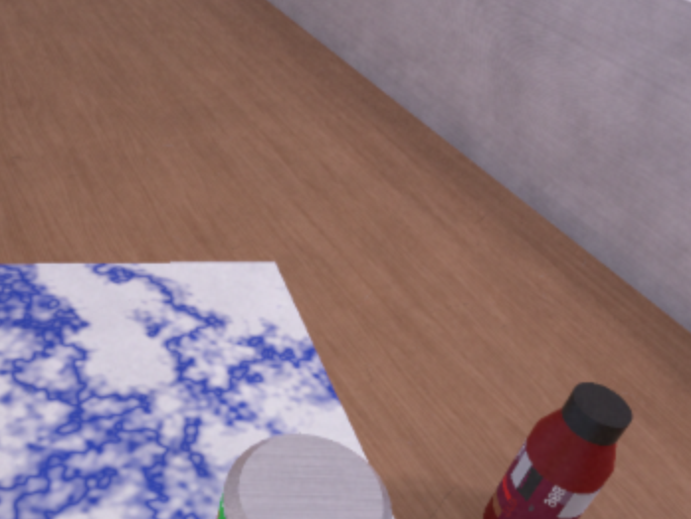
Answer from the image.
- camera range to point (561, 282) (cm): 62.8
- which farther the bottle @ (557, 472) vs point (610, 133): point (610, 133)
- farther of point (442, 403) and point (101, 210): point (101, 210)
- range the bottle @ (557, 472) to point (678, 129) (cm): 42.0
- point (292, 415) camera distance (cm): 40.7
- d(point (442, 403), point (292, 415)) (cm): 10.7
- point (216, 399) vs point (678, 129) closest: point (216, 399)
